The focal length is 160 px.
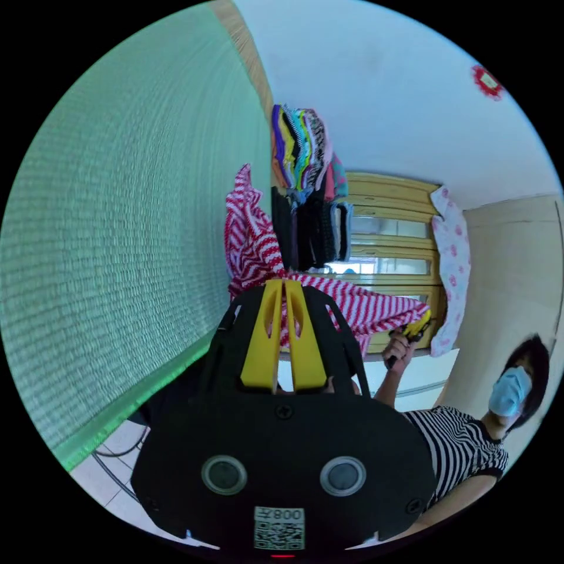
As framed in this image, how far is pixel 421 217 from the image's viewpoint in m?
1.224

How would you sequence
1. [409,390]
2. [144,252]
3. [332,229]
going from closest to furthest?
[144,252], [332,229], [409,390]

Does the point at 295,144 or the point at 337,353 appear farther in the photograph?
the point at 295,144

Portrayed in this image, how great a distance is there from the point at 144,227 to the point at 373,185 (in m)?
1.746

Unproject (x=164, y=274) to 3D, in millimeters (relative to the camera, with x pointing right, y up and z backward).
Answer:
(-139, 15, -158)

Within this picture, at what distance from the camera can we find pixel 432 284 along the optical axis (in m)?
1.332

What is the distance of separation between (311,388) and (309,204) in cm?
115.5

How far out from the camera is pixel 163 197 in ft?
0.465

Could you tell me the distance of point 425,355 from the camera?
4.546 feet

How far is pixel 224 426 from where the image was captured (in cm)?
4.1

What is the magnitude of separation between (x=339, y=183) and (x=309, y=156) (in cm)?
50.8

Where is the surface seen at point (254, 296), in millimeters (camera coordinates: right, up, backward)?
(-20, -6, -103)

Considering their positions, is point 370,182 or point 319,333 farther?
point 370,182

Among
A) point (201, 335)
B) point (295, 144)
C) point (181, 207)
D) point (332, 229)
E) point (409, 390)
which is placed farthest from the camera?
point (409, 390)

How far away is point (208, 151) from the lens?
20.0 centimetres

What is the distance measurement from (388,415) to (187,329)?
226mm

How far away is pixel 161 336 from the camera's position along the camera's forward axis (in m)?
0.150

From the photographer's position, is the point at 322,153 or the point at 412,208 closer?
the point at 322,153

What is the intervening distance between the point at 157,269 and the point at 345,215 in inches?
43.68

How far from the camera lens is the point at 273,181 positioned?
64.6cm

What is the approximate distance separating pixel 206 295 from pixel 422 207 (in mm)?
1964

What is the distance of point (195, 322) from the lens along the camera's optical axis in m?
0.208

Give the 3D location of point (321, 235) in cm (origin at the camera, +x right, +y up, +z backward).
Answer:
(22.8, 33.6, -102.0)
